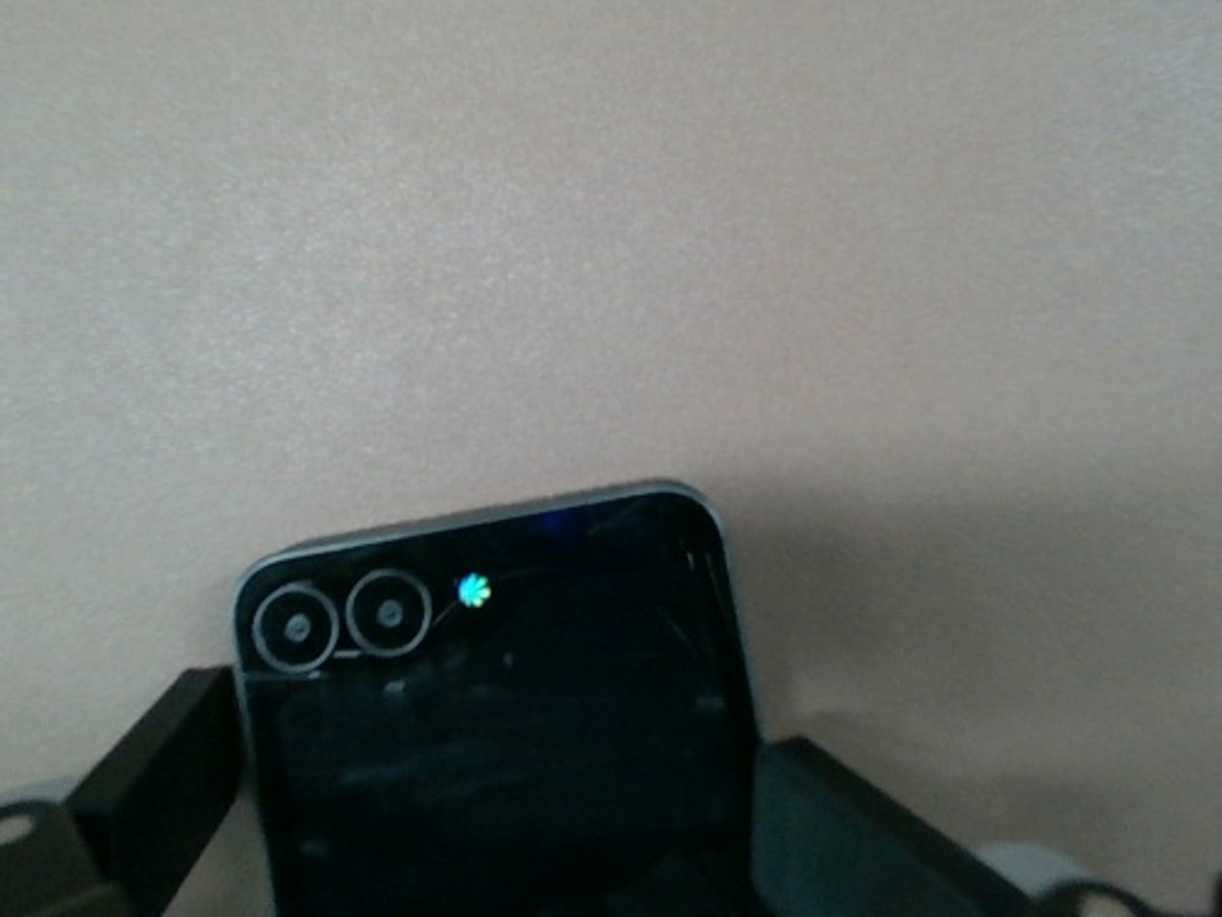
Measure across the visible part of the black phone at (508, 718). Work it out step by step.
True size ≈ 7.3 cm
Edges: (252, 764), (747, 677)
Size in pixels = √((747 − 252)² + (764 − 677)²) = 503 px
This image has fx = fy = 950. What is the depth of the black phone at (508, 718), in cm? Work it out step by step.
Distance = focal length × true size / size in pixels = 950 × 7.3 / 503 = 13.8 cm
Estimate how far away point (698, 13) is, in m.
0.16
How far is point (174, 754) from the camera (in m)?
0.13
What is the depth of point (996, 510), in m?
0.15
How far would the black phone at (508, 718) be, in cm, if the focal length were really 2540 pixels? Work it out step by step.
Distance = focal length × true size / size in pixels = 2540 × 7.3 / 503 = 36.9 cm
